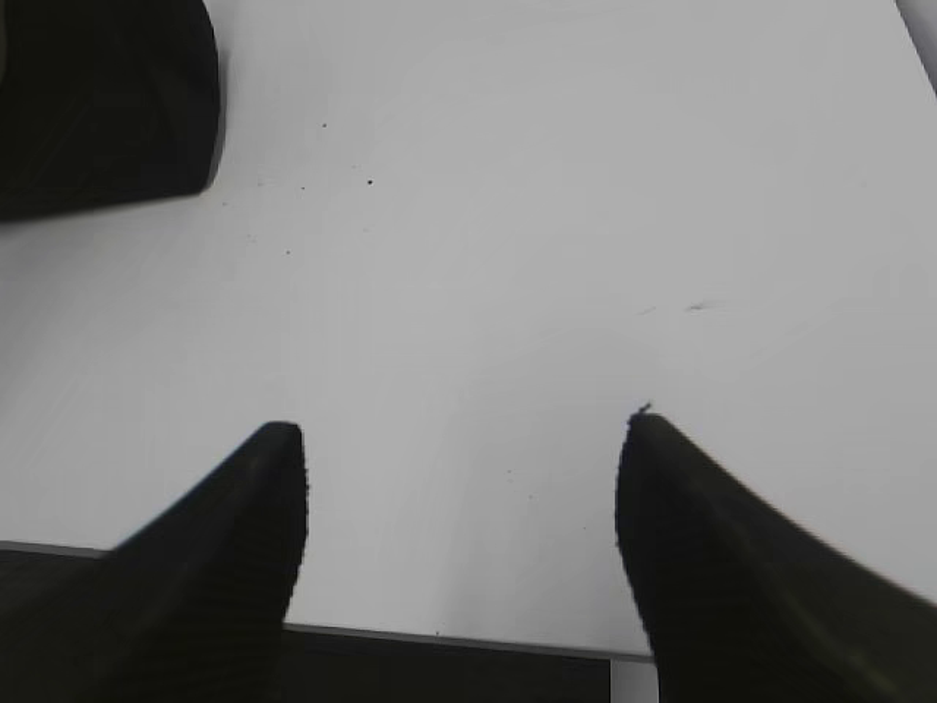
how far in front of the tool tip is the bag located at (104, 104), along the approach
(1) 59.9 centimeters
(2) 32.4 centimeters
2
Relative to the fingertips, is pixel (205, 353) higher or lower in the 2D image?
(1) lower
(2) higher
2
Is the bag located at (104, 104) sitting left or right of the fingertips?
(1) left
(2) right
1
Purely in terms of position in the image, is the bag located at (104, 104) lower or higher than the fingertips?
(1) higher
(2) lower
1
